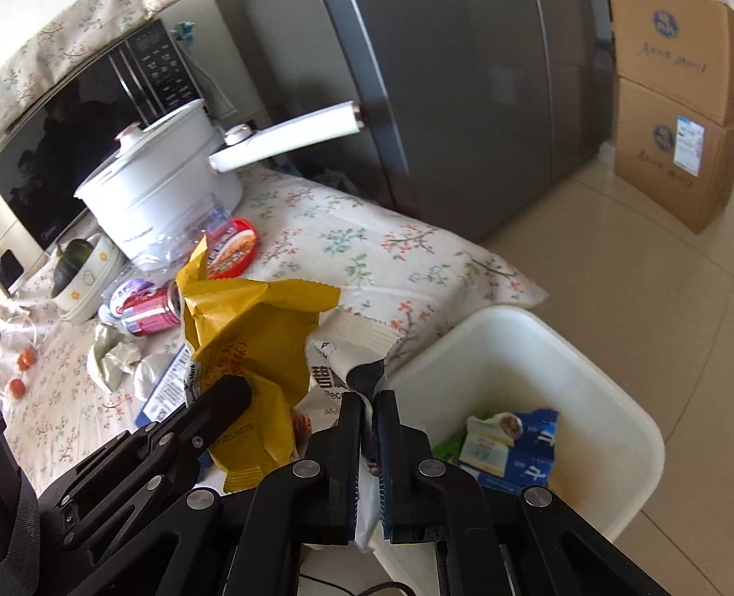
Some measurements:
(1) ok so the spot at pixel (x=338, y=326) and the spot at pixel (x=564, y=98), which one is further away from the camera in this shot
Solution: the spot at pixel (x=564, y=98)
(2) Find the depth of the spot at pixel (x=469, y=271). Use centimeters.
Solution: 26.8 cm
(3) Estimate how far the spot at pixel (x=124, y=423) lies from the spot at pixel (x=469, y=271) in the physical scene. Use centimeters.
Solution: 38.0 cm
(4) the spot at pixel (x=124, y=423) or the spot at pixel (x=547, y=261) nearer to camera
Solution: the spot at pixel (x=124, y=423)
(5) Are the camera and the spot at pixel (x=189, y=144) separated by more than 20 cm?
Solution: yes
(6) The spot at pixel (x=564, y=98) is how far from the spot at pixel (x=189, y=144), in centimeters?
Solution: 80.9 cm
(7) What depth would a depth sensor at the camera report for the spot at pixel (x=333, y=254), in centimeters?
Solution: 32.9 cm
